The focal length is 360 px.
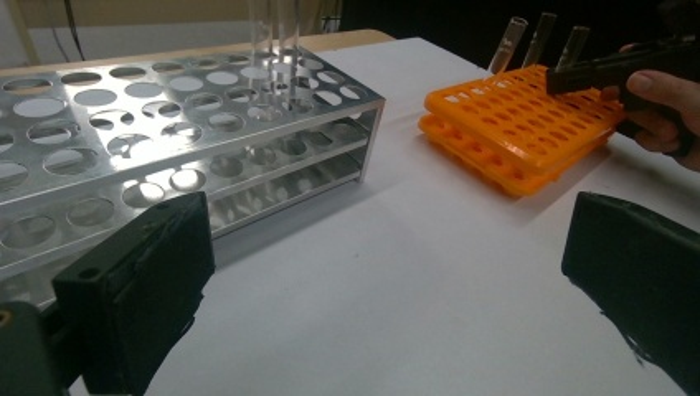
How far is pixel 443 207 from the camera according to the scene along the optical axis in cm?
28.8

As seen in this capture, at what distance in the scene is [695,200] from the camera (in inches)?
14.63

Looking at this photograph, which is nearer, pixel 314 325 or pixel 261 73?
pixel 314 325

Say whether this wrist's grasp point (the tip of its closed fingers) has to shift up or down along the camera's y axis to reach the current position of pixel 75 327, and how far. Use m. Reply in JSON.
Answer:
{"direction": "down", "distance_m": 0.019}

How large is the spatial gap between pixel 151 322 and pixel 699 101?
0.423 metres

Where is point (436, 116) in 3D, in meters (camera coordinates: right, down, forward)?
(0.079, -0.074, 0.323)

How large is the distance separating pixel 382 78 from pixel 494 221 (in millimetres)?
257

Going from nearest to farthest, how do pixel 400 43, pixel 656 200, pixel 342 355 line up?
pixel 342 355, pixel 656 200, pixel 400 43

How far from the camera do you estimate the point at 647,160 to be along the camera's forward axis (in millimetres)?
419

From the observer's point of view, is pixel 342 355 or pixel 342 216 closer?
pixel 342 355

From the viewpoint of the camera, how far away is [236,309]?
19.2 cm

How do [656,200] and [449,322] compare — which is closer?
[449,322]

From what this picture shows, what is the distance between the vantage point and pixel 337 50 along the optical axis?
508 millimetres

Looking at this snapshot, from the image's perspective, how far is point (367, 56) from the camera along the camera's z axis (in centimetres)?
50.8

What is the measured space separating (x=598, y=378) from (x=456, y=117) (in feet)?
0.683

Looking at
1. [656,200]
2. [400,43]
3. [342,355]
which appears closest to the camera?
[342,355]

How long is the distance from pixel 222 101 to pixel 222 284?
104 millimetres

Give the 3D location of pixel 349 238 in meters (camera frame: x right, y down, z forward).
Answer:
(0.000, 0.027, 0.244)

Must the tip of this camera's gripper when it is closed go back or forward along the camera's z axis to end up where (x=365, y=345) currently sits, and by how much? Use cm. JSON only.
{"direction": "forward", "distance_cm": 7.8}

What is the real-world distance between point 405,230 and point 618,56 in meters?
0.288

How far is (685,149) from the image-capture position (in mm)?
343

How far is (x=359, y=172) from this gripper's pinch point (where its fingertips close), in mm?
172

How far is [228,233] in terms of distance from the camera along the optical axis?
0.227m

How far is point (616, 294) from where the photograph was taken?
0.079 meters

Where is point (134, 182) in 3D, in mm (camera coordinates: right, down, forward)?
(-105, -8, 174)

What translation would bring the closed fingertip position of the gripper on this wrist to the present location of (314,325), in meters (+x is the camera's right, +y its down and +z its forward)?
(-0.029, 0.067, 0.081)
